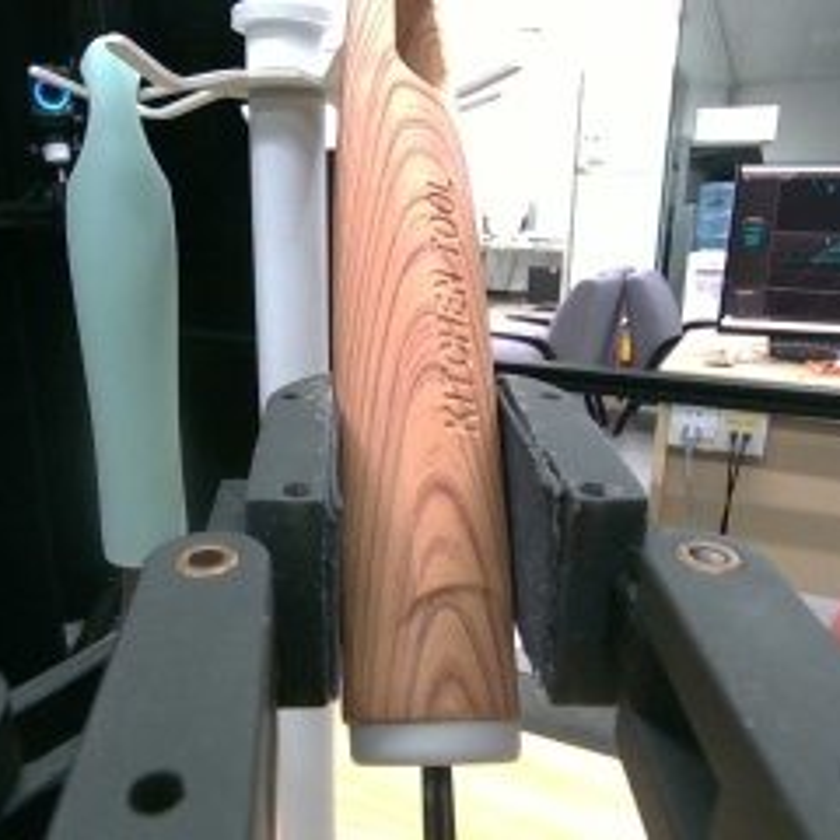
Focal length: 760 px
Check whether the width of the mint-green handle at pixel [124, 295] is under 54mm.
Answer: Yes.
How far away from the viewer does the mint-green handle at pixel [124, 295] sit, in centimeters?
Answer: 17.6
